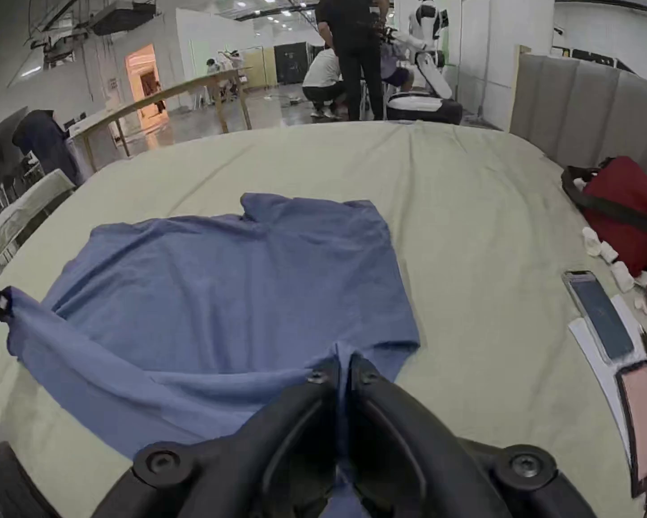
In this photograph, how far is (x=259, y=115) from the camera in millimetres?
3418

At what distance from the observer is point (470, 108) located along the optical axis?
254.7 centimetres

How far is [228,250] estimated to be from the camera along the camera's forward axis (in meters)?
0.340

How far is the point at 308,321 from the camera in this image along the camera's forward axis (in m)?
0.249

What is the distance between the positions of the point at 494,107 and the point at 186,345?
3.282m

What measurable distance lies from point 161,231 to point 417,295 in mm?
422

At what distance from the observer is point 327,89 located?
2268 millimetres

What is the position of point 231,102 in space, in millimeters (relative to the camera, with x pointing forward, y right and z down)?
(5169, -2299, -3722)

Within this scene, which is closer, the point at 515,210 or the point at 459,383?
the point at 459,383

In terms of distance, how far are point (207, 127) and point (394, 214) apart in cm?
431.0

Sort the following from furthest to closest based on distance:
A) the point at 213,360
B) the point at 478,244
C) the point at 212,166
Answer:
the point at 212,166 → the point at 478,244 → the point at 213,360

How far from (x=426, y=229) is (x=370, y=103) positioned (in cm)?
228.3

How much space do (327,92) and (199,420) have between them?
2.831m

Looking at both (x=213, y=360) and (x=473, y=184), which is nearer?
(x=213, y=360)

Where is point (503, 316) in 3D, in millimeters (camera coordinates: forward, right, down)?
(223, 191, 64)

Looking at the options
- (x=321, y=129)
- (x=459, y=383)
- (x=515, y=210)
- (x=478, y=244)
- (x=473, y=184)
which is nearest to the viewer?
(x=459, y=383)

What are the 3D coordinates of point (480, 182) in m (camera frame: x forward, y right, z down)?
(0.434, 0.315, -0.157)

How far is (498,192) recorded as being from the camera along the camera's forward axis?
1.320 feet

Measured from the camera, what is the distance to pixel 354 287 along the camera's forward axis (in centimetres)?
27.1

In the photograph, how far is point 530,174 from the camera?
45.5cm

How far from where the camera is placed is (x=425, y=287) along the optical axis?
26.7 centimetres

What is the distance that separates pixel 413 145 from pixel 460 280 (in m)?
0.480
